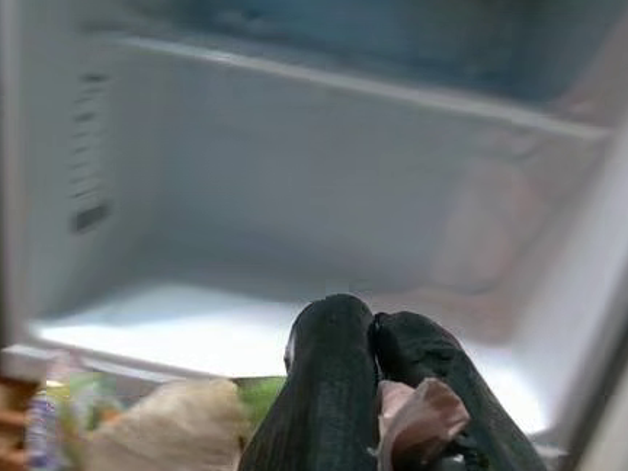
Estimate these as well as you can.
Please tell me the depth of the surface at (558, 374) as seen from the camera. Round it. Tell me briefly.
15 inches.
Check whether the distance from the camera to the surface at (532, 269) exceeds 33 inches. True or false?
false
what depth is the surface at (431, 339) at
Round it. Answer in a sentence.
It's about 3 inches away.
What's the depth of the surface at (38, 153) in this frame? Round it. Tell me briefly.
Approximately 14 inches.
